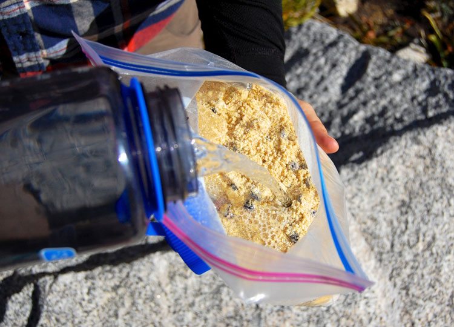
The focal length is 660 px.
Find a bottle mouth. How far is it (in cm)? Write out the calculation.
Position in the image: (172, 143)
Opposite edges: (162, 88), (183, 198)
Span in the image = sqrt((183 - 162)^2 + (198 - 88)^2) = 112 px
Physical span ≈ 5.7 cm
Depth = focal length * physical span / span in the image = 660 * 5.7 / 112 = 33.6 cm
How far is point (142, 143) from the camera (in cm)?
33.7
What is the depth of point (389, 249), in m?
0.547
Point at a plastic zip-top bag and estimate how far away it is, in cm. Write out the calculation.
Position in the image: (201, 217)
Opposite edges: (75, 36), (330, 302)
Span in the image = sqrt((330 - 75)^2 + (302 - 36)^2) = 368 px
Physical span ≈ 21.3 cm
Depth = focal length * physical span / span in the image = 660 * 21.3 / 368 = 38.2 cm
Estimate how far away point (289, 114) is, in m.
0.421
